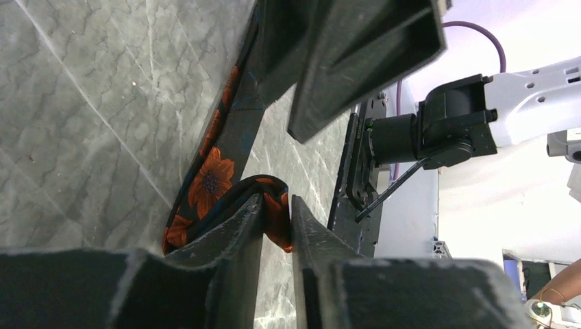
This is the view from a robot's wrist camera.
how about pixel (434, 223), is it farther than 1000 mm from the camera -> no
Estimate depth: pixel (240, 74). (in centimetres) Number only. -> 21.7
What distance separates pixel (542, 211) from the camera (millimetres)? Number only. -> 1385
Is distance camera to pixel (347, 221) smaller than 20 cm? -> no
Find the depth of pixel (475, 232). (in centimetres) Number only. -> 174.0
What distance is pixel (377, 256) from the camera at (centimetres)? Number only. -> 41.5
